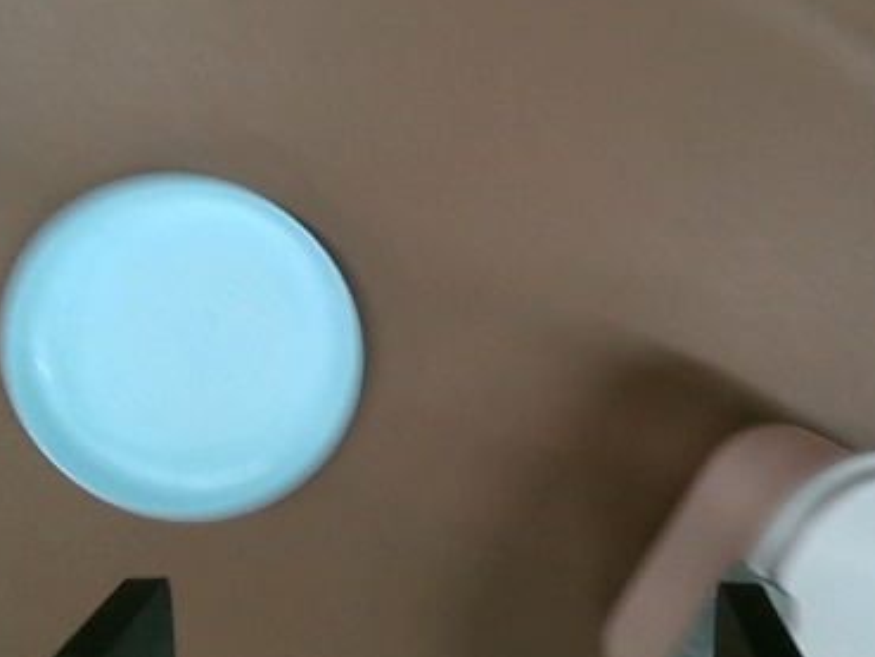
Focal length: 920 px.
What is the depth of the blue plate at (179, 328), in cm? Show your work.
Real size ≈ 19.4 cm
Edges: (53, 219), (309, 475)
Size in pixels = sqrt((309 - 53)^2 + (475 - 219)^2) = 362 px
Depth = focal length * real size / size in pixels = 920 * 19.4 / 362 = 49.3 cm
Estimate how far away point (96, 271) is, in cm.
49.3
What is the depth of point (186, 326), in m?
0.504
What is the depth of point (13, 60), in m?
0.476
